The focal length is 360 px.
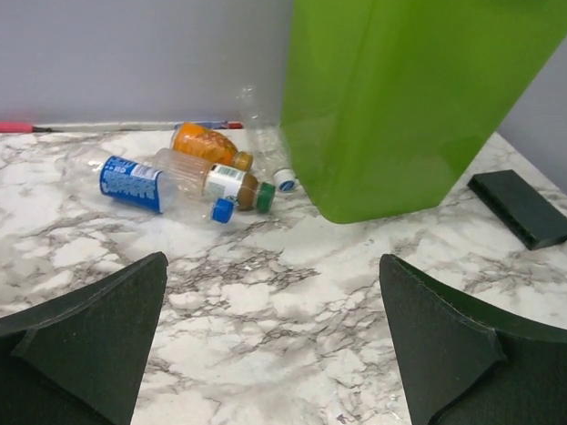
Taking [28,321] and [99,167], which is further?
[99,167]

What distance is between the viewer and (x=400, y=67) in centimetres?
35.0

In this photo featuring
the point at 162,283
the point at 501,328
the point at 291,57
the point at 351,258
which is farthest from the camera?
the point at 291,57

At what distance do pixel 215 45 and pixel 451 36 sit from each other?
1.226 ft

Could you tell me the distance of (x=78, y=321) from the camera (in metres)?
0.087

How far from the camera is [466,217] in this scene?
583mm

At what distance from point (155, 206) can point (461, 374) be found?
0.441m

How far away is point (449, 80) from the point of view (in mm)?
381

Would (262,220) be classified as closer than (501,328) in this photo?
No

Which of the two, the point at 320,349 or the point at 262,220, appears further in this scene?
the point at 262,220

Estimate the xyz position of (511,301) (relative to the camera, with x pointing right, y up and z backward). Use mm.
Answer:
(310, -121, -474)

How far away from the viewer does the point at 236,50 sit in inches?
23.26

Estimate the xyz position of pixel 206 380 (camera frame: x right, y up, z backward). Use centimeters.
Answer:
(-7.6, -16.5, -34.7)

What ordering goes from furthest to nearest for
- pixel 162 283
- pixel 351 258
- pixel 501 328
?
pixel 351 258, pixel 162 283, pixel 501 328

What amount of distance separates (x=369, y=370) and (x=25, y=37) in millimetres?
628

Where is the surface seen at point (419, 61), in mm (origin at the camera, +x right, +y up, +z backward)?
(134, 149, -349)

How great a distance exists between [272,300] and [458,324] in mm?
353

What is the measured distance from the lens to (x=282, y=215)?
52.2 centimetres

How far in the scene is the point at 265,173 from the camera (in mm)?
576

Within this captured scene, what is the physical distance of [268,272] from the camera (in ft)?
1.469

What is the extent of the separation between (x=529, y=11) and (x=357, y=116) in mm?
190

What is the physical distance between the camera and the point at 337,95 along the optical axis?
0.424m

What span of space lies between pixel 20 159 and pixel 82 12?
226 millimetres
